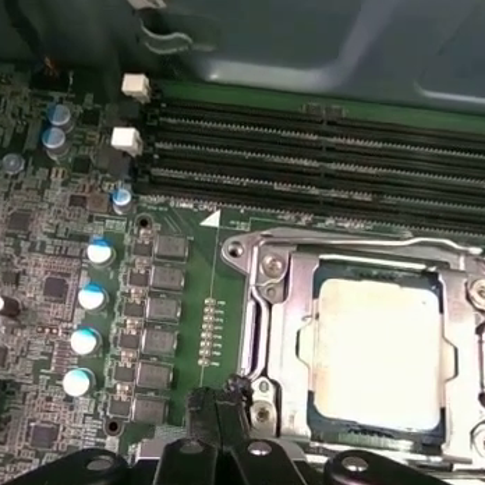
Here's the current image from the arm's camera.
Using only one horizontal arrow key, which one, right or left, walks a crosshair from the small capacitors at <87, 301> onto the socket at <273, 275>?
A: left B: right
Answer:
B
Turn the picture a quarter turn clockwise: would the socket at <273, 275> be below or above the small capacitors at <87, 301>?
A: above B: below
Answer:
B
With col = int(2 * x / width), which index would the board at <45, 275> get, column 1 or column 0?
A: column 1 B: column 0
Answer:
B
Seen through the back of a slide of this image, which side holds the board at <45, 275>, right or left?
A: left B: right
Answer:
B
